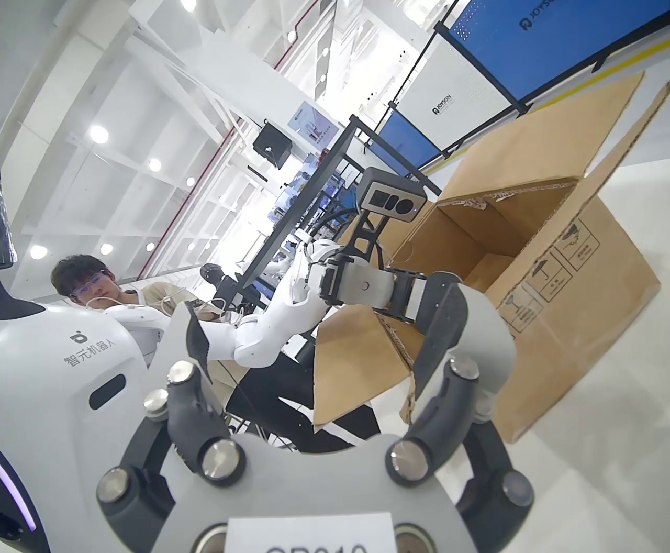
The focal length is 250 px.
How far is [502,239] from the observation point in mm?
433

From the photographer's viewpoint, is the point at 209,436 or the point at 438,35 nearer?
the point at 209,436

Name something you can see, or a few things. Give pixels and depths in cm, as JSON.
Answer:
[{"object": "box", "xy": [565, 294], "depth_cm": 23.8}]

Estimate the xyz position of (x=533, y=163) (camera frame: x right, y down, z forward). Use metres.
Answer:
(0.230, -0.134, 0.265)

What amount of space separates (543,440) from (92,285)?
1.416 meters

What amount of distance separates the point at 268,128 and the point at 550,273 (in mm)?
4265

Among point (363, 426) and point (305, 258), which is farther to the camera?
point (363, 426)

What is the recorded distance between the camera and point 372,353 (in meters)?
0.311

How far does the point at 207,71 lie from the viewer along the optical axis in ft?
11.708

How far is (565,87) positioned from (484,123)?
3.025ft

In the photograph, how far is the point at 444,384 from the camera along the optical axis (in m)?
0.070

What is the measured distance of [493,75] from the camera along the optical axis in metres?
2.190

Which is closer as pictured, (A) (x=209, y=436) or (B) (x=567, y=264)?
(A) (x=209, y=436)

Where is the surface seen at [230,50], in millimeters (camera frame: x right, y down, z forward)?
(-1437, -3453, 3480)

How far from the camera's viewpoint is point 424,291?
229 millimetres

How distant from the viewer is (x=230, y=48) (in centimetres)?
347.3

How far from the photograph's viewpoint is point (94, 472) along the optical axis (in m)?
0.285

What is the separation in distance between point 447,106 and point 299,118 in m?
2.019
